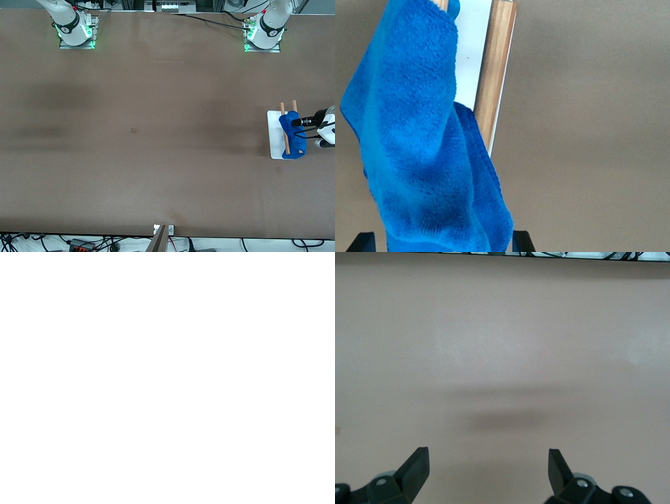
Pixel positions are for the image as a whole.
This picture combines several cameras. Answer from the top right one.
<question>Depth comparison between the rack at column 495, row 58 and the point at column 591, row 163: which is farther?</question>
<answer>the point at column 591, row 163</answer>
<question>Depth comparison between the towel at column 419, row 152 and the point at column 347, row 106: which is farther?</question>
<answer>the point at column 347, row 106</answer>
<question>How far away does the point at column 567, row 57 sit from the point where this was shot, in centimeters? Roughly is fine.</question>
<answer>32 cm</answer>
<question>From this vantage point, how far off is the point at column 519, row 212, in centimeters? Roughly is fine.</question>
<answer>38 cm</answer>
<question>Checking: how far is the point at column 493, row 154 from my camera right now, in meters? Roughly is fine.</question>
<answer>0.34 m</answer>
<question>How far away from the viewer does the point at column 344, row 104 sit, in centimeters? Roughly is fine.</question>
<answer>26 cm</answer>
